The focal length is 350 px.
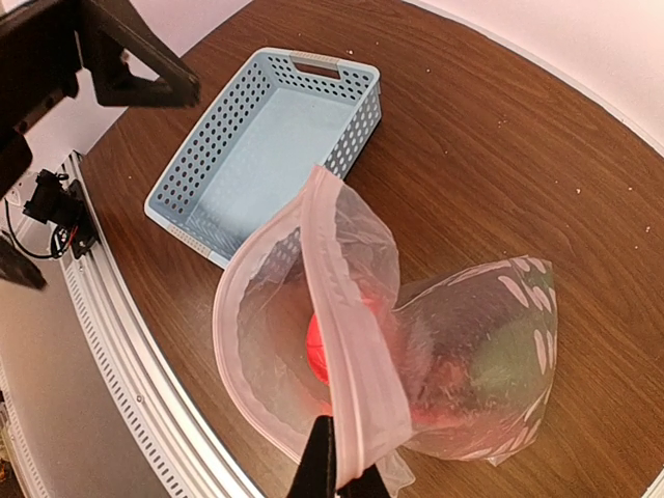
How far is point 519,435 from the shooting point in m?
0.300

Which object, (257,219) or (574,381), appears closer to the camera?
(574,381)

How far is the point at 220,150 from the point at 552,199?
0.463 m

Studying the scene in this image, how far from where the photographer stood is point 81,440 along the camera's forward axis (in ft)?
1.376

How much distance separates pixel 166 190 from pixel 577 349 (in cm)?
54.8

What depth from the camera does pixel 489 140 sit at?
0.419 m

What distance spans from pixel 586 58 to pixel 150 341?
2.498 ft

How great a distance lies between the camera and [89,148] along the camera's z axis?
643 millimetres

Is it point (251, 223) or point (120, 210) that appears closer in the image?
point (251, 223)

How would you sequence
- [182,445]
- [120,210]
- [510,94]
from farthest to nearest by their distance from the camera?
[120,210] → [510,94] → [182,445]

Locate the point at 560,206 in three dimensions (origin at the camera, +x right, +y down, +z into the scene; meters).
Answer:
(0.274, -0.049, 0.370)

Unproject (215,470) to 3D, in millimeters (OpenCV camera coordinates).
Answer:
(-155, 284, 366)

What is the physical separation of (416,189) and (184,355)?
37.1 cm

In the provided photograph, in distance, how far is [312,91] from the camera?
496mm

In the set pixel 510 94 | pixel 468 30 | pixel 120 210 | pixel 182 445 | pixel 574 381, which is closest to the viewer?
pixel 574 381

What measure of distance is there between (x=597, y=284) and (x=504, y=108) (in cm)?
26.6

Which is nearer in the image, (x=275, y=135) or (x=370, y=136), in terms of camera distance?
(x=370, y=136)

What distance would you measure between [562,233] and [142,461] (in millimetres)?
638

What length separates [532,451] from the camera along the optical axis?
0.295 meters

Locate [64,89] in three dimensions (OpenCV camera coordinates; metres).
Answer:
(-0.147, -0.085, 0.137)

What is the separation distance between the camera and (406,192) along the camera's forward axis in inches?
16.70

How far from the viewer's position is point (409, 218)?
0.413 metres

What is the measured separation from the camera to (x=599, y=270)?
0.335 meters
